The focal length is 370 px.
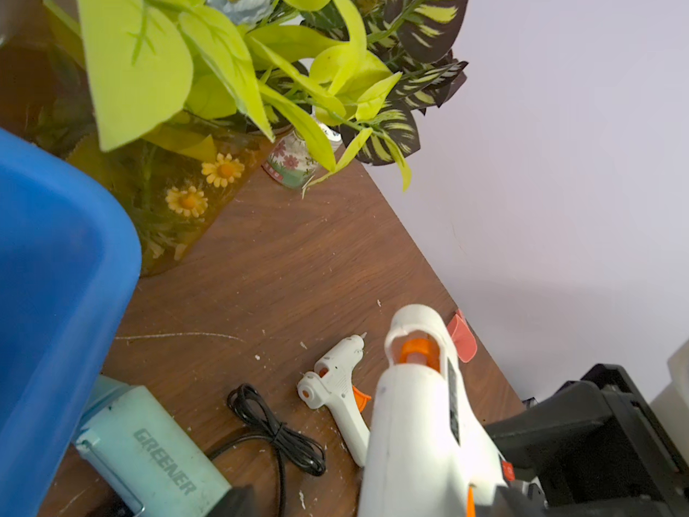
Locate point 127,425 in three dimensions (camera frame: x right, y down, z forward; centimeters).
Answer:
(-11.5, 8.4, 19.9)

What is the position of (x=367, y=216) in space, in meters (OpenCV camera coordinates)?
(0.040, -0.061, 0.615)

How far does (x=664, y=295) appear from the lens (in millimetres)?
548

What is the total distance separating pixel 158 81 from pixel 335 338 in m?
0.341

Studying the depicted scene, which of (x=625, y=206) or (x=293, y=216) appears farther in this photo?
(x=625, y=206)

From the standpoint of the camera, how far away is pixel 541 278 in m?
0.639

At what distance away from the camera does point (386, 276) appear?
0.562 meters

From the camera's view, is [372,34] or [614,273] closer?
[372,34]

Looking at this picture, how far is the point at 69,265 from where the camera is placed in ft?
0.602

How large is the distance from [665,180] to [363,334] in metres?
0.497

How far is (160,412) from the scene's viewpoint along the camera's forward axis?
21.3 centimetres

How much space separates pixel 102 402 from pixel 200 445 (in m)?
0.086

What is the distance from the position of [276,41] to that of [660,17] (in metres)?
0.587

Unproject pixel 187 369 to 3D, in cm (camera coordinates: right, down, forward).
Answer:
(-12.1, 8.2, 28.9)

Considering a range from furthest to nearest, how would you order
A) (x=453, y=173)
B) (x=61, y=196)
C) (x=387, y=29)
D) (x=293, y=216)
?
1. (x=453, y=173)
2. (x=293, y=216)
3. (x=387, y=29)
4. (x=61, y=196)

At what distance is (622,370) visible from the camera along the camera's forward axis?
18.9cm

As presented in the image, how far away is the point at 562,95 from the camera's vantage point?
0.571m

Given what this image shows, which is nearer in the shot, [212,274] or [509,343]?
[212,274]

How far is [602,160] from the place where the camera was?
0.558m

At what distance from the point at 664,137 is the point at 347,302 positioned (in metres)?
0.509

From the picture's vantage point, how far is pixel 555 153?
1.936ft

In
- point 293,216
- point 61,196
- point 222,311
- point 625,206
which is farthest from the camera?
point 625,206

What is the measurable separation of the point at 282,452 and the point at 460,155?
0.559 m
